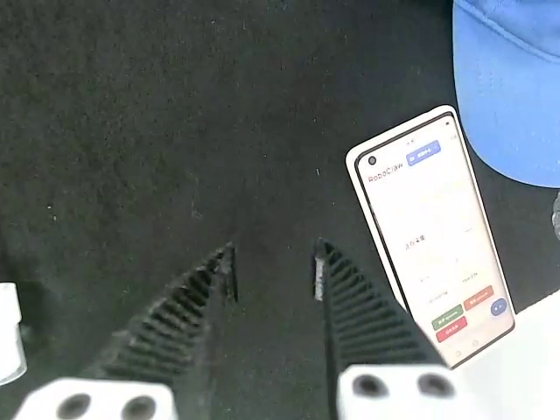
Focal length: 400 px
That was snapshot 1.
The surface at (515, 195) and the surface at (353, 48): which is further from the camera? The surface at (515, 195)
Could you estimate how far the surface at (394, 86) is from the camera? 9.1 in
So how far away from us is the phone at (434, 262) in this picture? 9.9 in
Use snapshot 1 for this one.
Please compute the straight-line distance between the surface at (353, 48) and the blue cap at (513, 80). 3.9 in
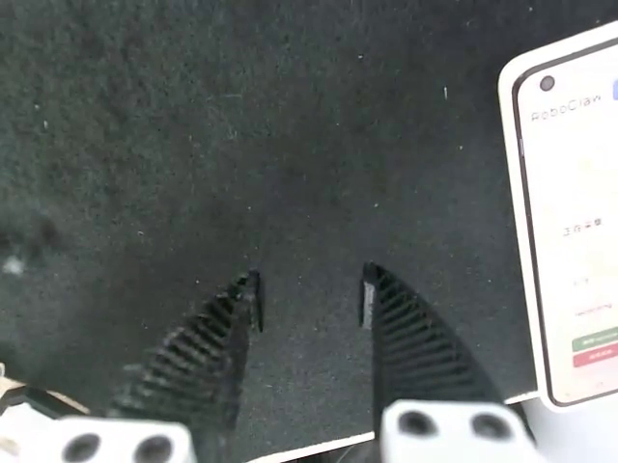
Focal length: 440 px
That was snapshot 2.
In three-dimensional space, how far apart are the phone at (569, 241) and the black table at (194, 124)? 5.8 in
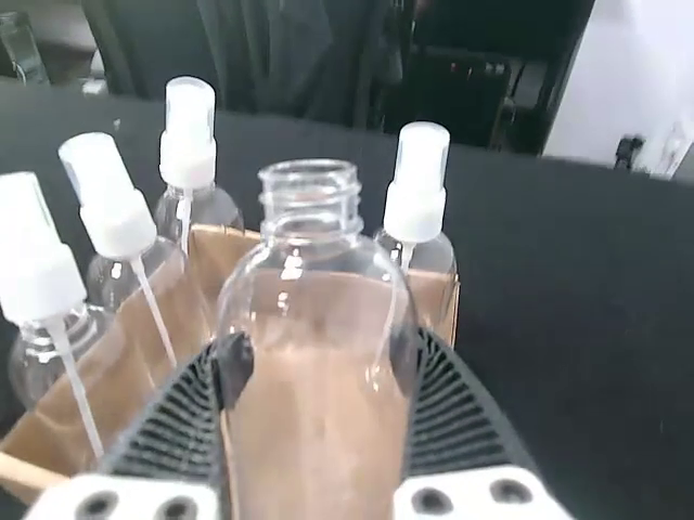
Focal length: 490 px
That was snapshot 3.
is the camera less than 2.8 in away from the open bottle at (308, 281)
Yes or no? No
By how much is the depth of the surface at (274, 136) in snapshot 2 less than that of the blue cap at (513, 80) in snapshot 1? 3.3 in
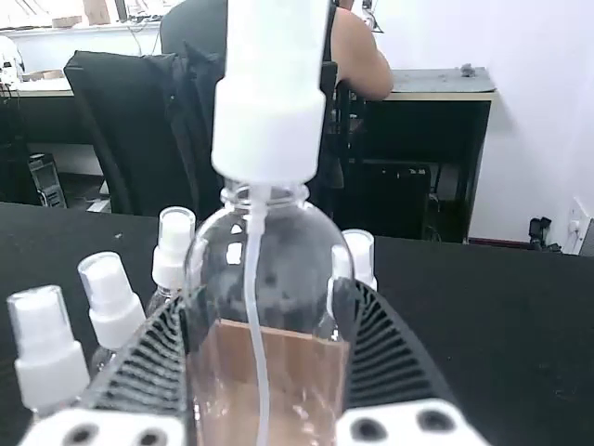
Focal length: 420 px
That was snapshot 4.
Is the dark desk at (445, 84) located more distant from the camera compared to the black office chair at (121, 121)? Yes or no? Yes
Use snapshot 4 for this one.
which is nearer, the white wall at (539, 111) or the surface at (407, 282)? The surface at (407, 282)
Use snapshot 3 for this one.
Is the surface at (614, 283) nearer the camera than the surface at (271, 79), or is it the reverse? The surface at (614, 283)
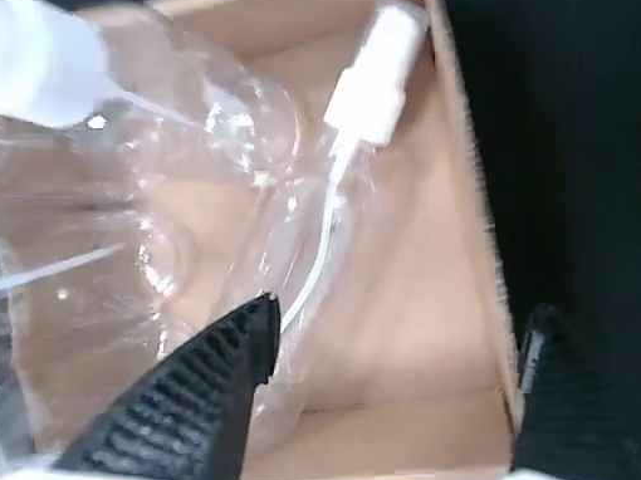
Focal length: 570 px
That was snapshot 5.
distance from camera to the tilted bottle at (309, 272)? 8.2 in
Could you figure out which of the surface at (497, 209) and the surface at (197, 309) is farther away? The surface at (197, 309)
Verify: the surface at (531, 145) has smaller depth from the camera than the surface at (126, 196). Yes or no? Yes
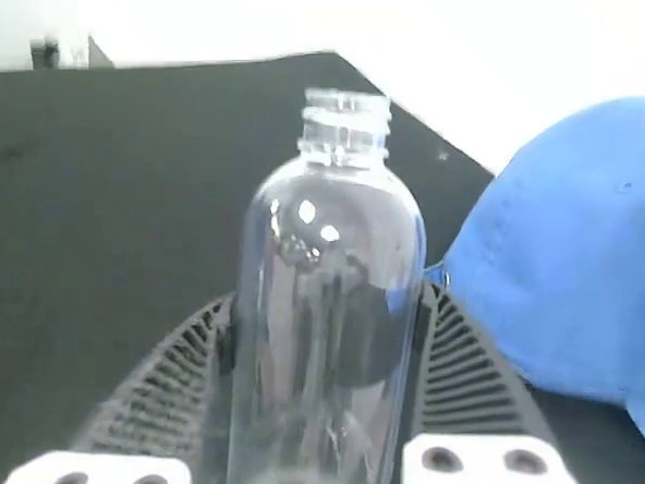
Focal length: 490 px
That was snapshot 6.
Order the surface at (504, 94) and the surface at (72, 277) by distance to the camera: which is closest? The surface at (72, 277)
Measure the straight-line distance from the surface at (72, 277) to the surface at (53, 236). 1.2 in
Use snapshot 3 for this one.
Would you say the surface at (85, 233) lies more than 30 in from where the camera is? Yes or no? No
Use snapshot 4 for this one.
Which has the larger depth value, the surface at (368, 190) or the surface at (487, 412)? The surface at (368, 190)
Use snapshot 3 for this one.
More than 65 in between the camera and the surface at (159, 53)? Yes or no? No
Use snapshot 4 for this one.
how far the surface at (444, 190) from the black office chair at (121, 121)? 64.8 in
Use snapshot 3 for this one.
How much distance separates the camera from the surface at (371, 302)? 4.2 in
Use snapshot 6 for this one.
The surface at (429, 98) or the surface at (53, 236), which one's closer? The surface at (53, 236)
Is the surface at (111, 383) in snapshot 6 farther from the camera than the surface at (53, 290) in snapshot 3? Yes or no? Yes
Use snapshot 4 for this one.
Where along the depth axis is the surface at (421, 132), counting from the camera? 73.3 in
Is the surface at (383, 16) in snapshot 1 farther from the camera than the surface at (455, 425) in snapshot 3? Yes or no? Yes
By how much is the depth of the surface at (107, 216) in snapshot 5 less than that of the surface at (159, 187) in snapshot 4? 24.4 in
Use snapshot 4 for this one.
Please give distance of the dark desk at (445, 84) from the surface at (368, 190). 21.4 in
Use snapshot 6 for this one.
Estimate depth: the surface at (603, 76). 13.2 in
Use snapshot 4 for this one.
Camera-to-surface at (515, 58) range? 66.9 in
